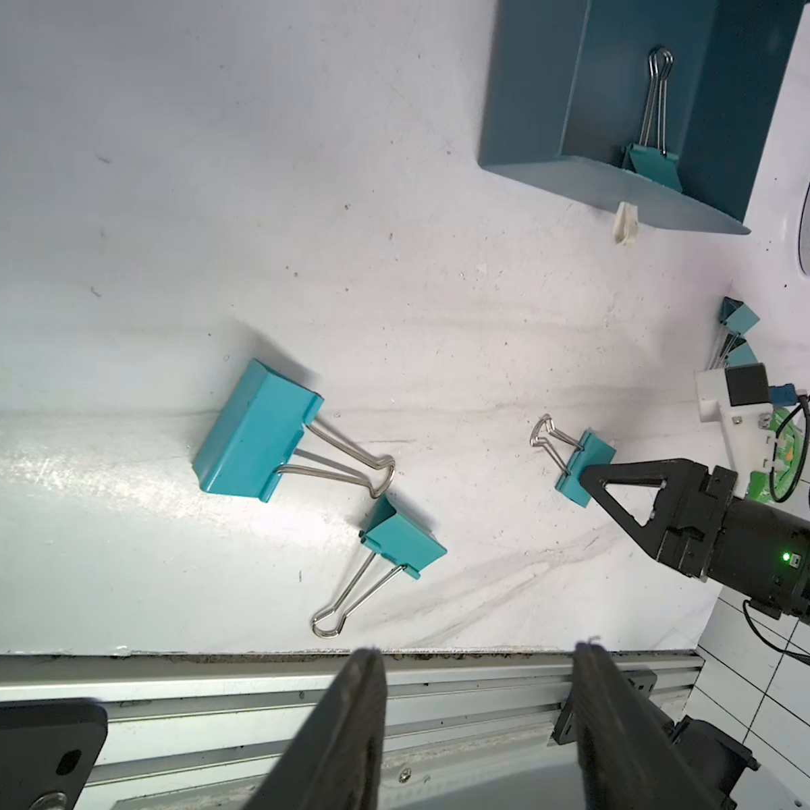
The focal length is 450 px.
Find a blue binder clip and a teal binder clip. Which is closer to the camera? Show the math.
Blue binder clip: pixel (397, 541), depth ≈ 26.2 cm
Teal binder clip: pixel (266, 417), depth ≈ 19.0 cm
Comparison: 19.0 < 26.2
Answer: teal binder clip
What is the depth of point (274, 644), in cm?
24.8
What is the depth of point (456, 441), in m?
0.287
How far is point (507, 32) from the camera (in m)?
0.217
